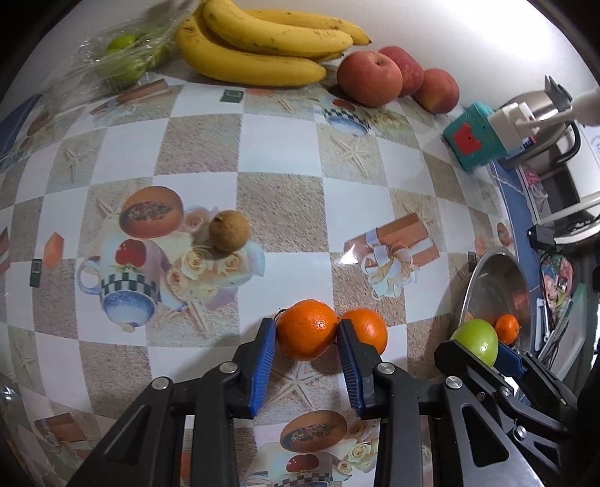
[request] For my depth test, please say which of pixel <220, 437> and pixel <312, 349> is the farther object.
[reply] pixel <312, 349>
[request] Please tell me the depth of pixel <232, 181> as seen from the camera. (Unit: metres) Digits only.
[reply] 0.155
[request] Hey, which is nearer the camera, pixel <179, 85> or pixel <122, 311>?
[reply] pixel <122, 311>
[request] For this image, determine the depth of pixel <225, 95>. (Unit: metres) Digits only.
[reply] 0.166
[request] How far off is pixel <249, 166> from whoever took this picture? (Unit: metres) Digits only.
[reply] 0.160
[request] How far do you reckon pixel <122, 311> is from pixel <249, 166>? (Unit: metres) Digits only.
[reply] 0.141
